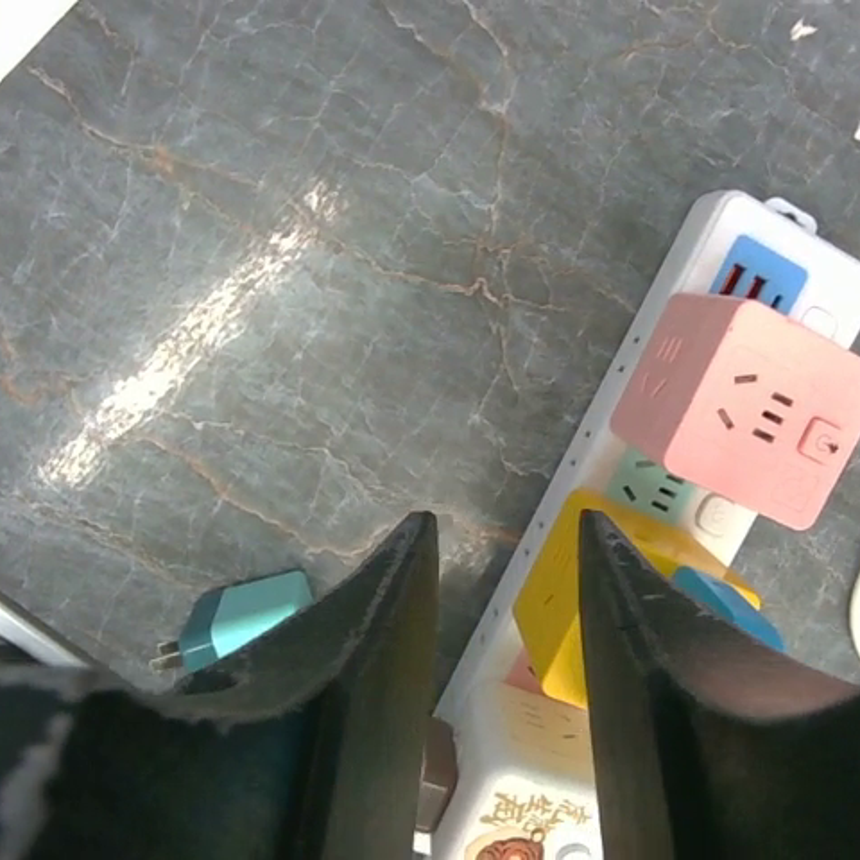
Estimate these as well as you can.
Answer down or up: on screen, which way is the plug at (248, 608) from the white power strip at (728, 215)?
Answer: down
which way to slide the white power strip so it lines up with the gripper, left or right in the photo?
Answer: left
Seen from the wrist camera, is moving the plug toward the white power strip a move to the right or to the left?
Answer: right
